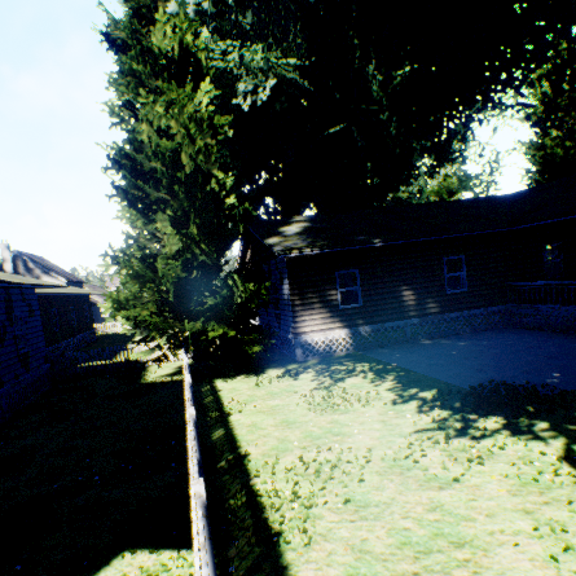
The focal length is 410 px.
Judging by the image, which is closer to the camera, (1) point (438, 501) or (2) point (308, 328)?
(1) point (438, 501)

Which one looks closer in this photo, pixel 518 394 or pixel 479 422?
pixel 479 422

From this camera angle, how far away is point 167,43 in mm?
15105

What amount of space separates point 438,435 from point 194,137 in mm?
12382

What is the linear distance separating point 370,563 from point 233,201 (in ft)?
41.8

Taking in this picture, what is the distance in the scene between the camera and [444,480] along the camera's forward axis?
6627 millimetres

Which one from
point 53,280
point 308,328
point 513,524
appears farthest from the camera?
point 53,280

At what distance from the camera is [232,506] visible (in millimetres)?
6313

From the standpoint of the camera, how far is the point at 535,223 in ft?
57.2

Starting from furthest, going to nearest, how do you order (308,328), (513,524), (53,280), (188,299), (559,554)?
1. (53,280)
2. (308,328)
3. (188,299)
4. (513,524)
5. (559,554)

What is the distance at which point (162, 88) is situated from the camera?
48.1 ft

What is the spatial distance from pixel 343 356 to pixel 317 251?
179 inches

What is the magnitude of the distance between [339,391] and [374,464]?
4883 mm

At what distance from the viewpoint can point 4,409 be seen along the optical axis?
12.8m

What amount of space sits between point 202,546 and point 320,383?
10.2 m

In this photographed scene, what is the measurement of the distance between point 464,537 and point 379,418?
14.8 ft

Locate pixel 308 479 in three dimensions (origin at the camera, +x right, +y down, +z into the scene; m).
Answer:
(0.35, 3.33, 6.99)

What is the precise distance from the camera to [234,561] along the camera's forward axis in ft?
16.4

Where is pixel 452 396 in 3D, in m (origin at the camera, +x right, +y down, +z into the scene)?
(4.09, 2.77, 10.67)

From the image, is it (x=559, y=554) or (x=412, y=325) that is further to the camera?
(x=412, y=325)

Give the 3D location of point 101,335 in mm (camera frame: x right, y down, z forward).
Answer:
(-20408, 5283, 43241)

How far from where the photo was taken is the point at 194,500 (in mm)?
3754

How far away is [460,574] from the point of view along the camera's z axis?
4.57 m
